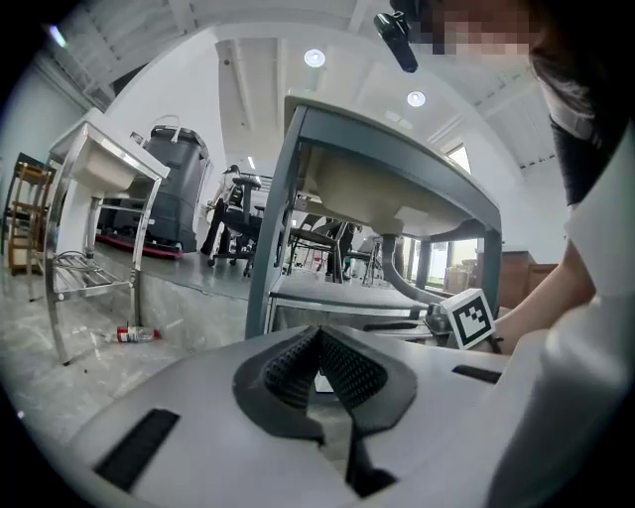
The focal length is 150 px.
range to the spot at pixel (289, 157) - 18.5 centimetres
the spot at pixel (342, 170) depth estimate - 28.7 centimetres
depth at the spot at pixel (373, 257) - 221.8 centimetres
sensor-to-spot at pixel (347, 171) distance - 28.3 centimetres
